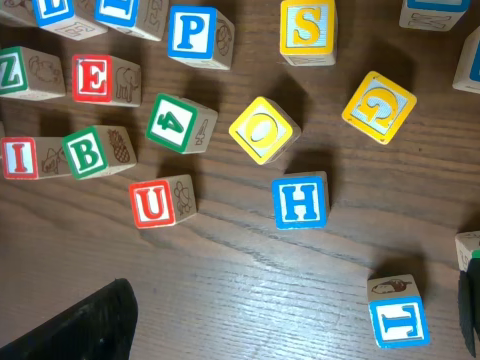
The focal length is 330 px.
To get the yellow cube at pixel (382, 103) centred in the shot as soon as possible, should the camera turn right or left?
(a) right (b) left

a

The yellow cube at pixel (382, 103) sits toward which compass direction, west or east, if this photo was taken with the camera level and looking south?
(a) west (b) east

a

